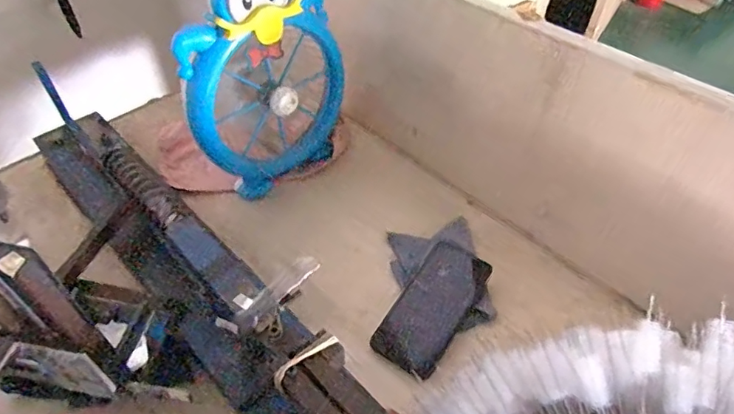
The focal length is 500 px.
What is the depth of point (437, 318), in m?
0.588
